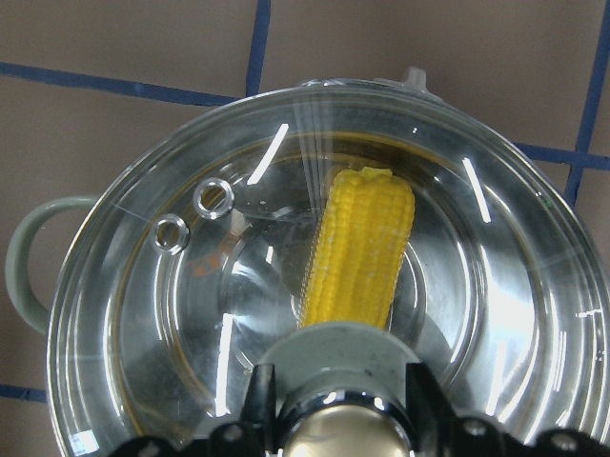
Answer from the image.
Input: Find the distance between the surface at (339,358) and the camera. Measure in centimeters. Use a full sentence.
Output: Along the camera's viewing axis, the surface at (339,358) is 15.8 centimeters out.
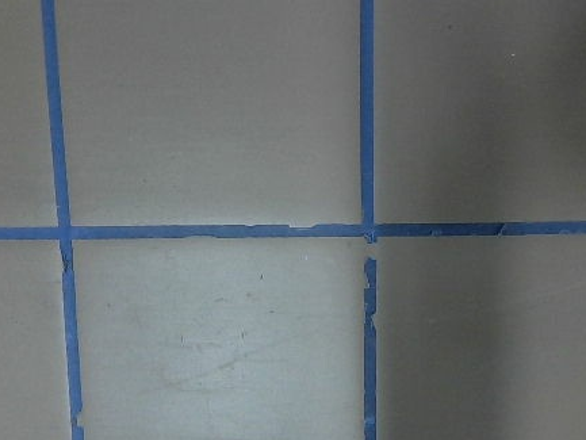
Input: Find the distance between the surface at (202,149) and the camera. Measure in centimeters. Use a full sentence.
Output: Along the camera's viewing axis, the surface at (202,149) is 48.6 centimeters out.
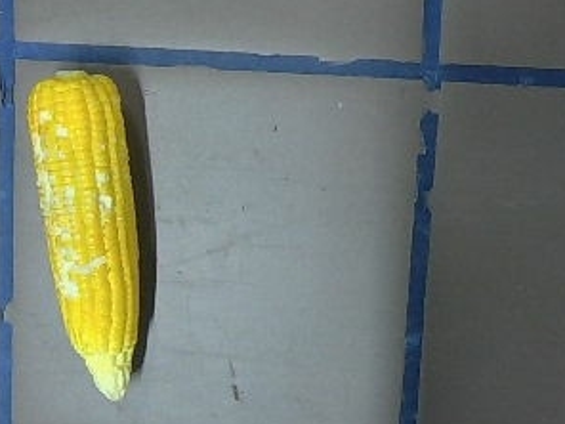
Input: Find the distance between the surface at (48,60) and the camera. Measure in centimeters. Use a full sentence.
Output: Along the camera's viewing axis, the surface at (48,60) is 49.5 centimeters out.
